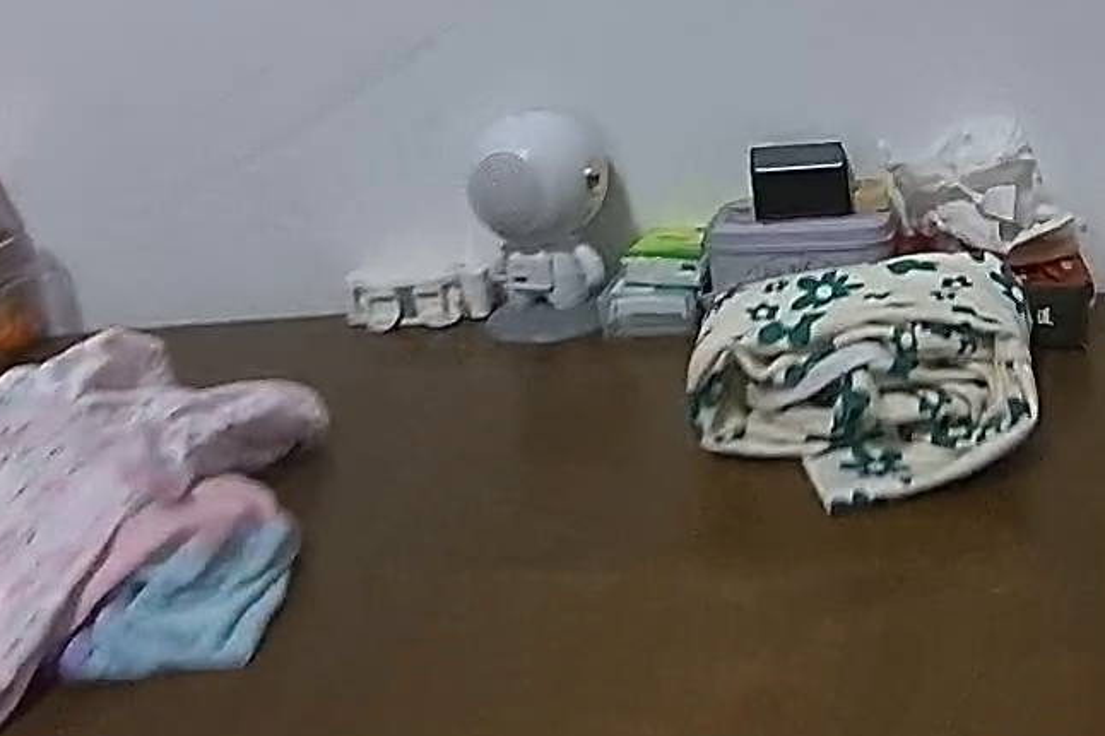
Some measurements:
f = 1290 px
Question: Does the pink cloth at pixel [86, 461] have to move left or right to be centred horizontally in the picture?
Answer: right

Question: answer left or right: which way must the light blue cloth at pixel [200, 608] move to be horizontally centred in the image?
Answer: right

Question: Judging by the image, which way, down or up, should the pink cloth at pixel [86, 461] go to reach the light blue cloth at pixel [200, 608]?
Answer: down

